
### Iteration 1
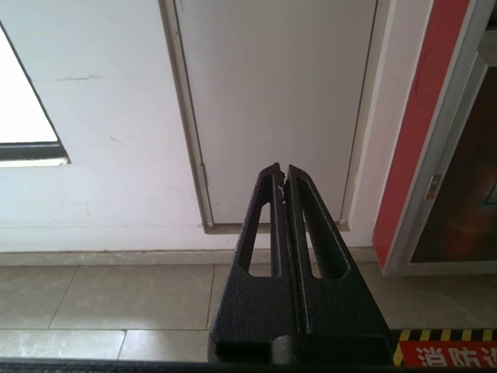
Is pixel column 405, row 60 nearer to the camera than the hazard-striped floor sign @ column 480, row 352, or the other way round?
Pixel column 405, row 60.
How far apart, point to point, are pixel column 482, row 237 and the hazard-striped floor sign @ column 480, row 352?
Approximately 39.5 centimeters.
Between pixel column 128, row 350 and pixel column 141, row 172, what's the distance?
Approximately 63.7 centimeters.
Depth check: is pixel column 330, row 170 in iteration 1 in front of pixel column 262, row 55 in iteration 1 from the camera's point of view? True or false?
False.

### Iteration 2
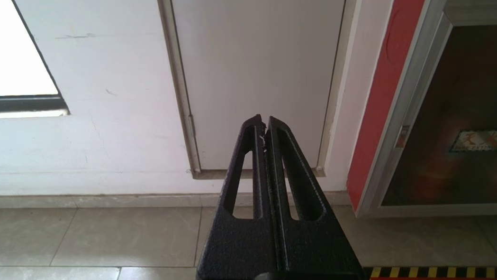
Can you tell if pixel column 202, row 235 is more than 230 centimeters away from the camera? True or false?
False.
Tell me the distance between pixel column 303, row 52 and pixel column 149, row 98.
Approximately 54.9 centimeters.
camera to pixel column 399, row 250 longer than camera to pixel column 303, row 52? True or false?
True.
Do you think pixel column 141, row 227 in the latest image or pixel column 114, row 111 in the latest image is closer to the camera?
Pixel column 114, row 111 in the latest image.
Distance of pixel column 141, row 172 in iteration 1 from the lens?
Approximately 115.8 centimeters.
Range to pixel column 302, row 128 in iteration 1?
Approximately 105.0 centimeters.
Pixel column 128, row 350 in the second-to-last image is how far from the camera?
Approximately 118.4 centimeters.
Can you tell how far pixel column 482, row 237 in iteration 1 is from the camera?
Approximately 103.3 centimeters.
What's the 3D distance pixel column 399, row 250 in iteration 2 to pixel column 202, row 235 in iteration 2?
Approximately 81.0 centimeters.
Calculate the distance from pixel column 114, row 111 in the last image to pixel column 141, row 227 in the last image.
Approximately 55.9 centimeters.
